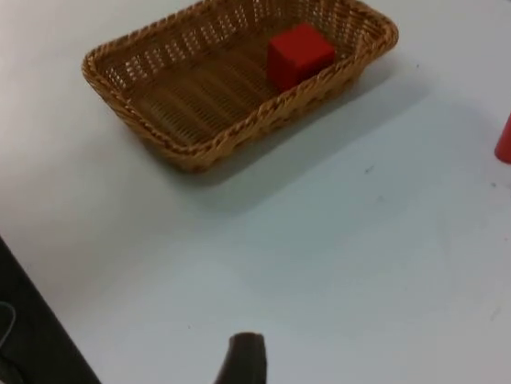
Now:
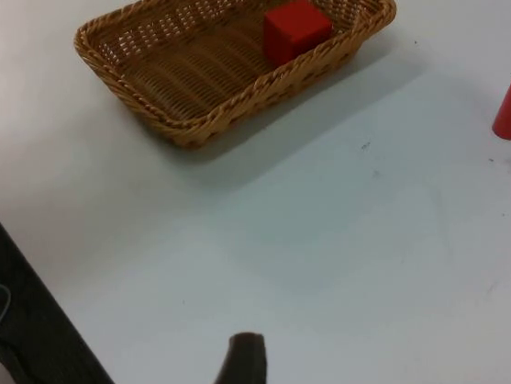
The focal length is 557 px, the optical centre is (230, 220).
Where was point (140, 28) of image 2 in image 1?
[147, 54]
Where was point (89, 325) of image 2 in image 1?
[96, 351]
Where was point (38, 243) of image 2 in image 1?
[46, 268]
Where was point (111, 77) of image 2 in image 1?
[118, 103]
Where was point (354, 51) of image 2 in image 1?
[357, 76]
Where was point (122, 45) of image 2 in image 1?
[129, 70]
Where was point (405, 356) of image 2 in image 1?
[412, 383]
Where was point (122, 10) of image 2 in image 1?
[129, 36]
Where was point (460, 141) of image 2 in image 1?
[463, 165]
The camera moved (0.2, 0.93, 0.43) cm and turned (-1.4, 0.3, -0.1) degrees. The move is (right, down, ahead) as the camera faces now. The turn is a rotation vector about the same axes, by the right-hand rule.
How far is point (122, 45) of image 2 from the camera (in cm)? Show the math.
Same point in image 1: (129, 70)
Lens distortion: small
Without the rotation = (129, 70) rotated by (1.4, -0.3, 0.1) degrees = (126, 55)
Disparity in y = 55 - 45 = 10 px
Pixels from centre = 55 - 220 = -165 px
Depth = (focal length · move down - pixels from centre · move ahead) / disparity = (557 · 0.93 - (-165) · 0.43) / 10 = (518.01 - (-70.95)) / 10 = 588.96 / 10 = 58.9 cm
